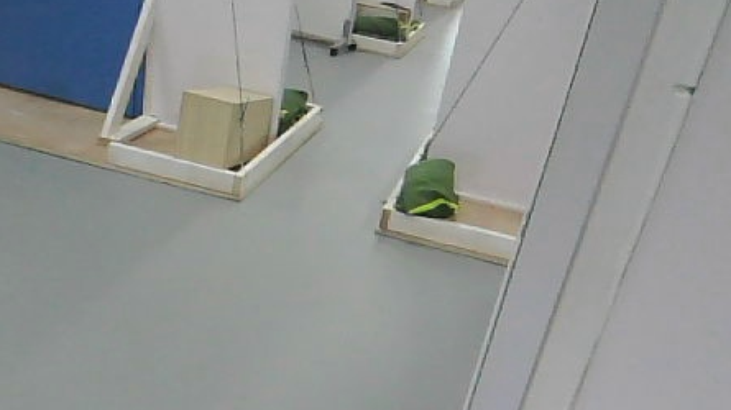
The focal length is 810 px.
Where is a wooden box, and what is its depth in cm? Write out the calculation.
Pixel: (214, 135)
Opposite edges: (216, 167), (232, 88)
Size in the image = √((232 − 216)² + (167 − 88)²) = 81 px
True size ≈ 30.1 cm
Distance from the camera = focal length × true size / size in the image = 810 × 30.1 / 81 = 301.0 cm
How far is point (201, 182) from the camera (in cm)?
291.5
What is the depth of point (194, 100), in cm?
286.2
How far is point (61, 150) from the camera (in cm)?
303.5
